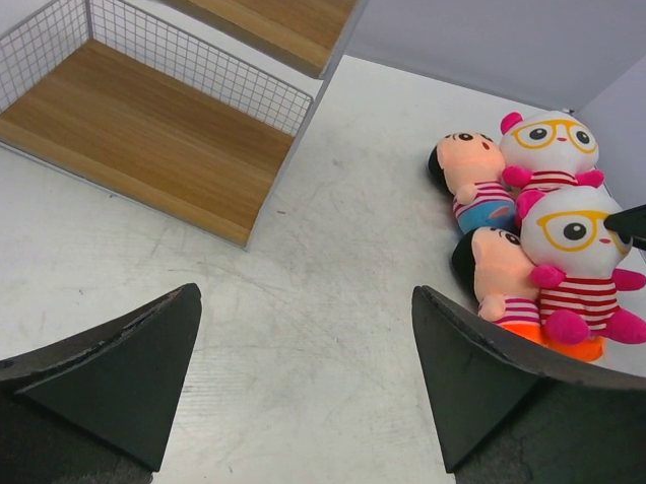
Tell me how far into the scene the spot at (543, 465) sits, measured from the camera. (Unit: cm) about 6.5 cm
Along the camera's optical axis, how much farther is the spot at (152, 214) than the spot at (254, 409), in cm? about 5.7 cm
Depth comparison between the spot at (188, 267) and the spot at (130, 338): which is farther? the spot at (188, 267)
